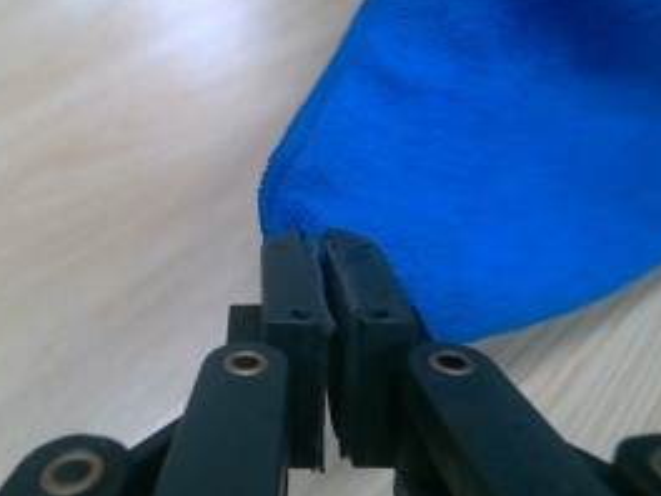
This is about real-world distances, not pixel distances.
The point at [371, 349] and the point at [196, 286] sit about 4.3 in from each other.
From where the picture was taken, the point at [156, 8] is about 9.8 in away.
Between the point at [314, 274] and the point at [574, 356], the one that comes first in depth is the point at [314, 274].
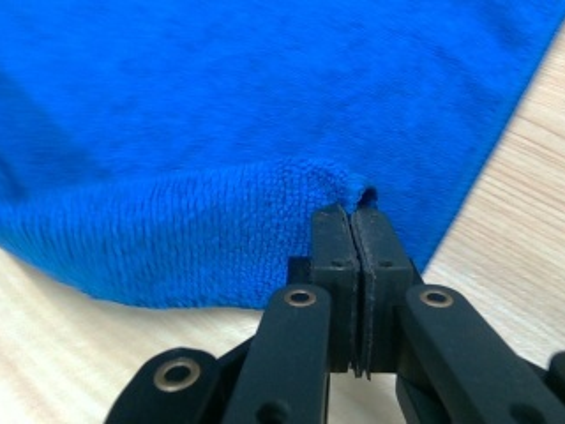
The point at [133, 113] and the point at [235, 73] sit about 1.9 in from each other.
From where the picture was taken, the point at [133, 113] is about 6.8 in away.
Between the point at [112, 283] and the point at [235, 73], the one that comes first in depth is the point at [112, 283].
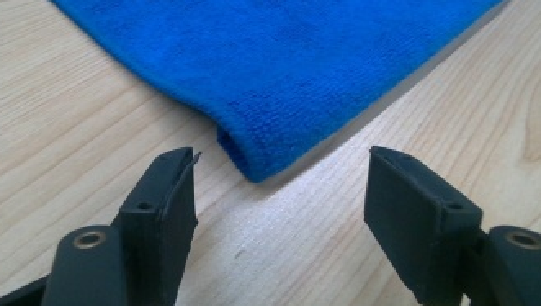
The point at [301, 40] and the point at [120, 4] sit about 3.6 in from each other.
From where the picture was taken, the point at [348, 202] is about 5.0 in away.
Between the point at [540, 85] and the point at [239, 275], the one that comes first in depth is the point at [239, 275].
